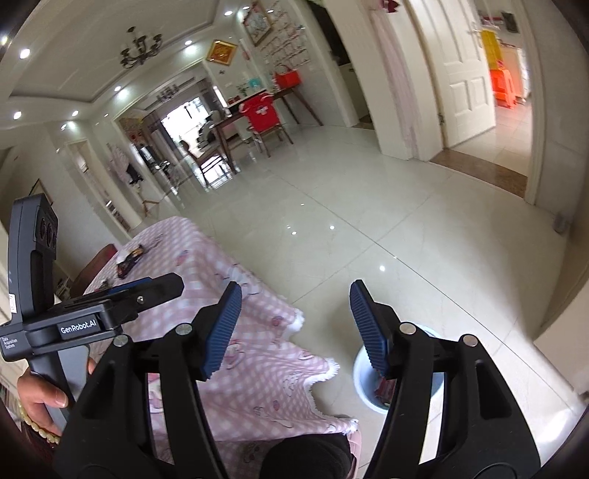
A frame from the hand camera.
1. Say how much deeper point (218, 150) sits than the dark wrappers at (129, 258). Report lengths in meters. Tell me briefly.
2.54 m behind.
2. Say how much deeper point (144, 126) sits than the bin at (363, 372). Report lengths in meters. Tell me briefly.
3.46 m behind.
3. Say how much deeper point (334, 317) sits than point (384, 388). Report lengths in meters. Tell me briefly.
0.33 m behind.
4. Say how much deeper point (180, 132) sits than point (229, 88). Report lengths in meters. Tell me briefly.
0.73 m behind.
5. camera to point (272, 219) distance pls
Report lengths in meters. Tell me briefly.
Roughly 1.62 m from the viewpoint.
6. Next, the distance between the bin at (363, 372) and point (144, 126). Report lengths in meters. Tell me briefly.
It comes to 5.75 m.
